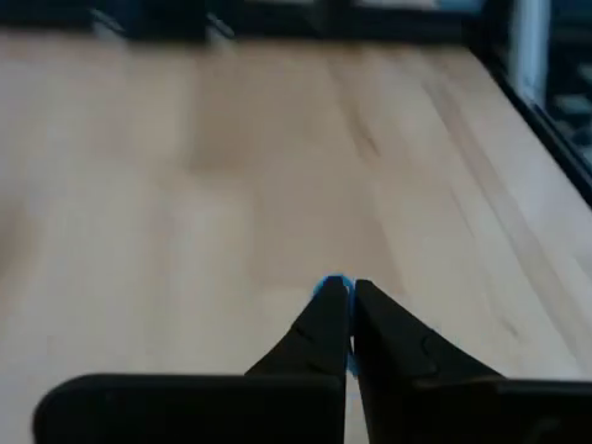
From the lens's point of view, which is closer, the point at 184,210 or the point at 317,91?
the point at 184,210

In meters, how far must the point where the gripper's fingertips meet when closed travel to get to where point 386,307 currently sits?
0.02

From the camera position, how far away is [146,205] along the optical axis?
0.26 metres

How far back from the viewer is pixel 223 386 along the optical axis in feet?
0.12

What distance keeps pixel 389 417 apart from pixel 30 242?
24.2 cm

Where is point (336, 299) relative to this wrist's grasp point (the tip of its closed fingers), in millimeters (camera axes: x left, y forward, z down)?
(4, -18, -2)

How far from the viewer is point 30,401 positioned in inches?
7.21

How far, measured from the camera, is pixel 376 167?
12.25 inches

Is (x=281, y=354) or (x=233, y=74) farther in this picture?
(x=233, y=74)

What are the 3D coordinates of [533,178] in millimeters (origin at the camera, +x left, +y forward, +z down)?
(-198, 326, -37)

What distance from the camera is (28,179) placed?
0.872 ft

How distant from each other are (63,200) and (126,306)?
0.09 metres

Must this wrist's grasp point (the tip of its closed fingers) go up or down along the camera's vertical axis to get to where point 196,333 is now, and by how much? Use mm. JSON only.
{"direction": "down", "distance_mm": 39}

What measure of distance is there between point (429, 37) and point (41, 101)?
388 mm

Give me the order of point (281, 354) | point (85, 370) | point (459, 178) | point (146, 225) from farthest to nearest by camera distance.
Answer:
1. point (459, 178)
2. point (146, 225)
3. point (85, 370)
4. point (281, 354)

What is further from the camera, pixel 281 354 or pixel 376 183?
pixel 376 183

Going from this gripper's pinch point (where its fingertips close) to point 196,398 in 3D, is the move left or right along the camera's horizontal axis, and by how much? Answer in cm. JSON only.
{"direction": "left", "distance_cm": 2.2}

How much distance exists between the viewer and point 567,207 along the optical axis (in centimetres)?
30.9

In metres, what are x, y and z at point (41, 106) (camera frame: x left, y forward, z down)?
(0.198, 0.314, -0.090)

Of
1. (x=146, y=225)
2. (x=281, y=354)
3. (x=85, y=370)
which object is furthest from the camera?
(x=146, y=225)

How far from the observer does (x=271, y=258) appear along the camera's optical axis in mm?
247

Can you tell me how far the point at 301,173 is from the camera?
11.67 inches

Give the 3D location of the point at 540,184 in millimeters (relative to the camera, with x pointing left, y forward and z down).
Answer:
(-203, 323, -31)

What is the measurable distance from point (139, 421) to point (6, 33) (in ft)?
1.52

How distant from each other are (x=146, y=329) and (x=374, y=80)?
1.003ft

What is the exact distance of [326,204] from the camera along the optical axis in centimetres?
28.1

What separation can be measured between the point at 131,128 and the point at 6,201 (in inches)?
3.84
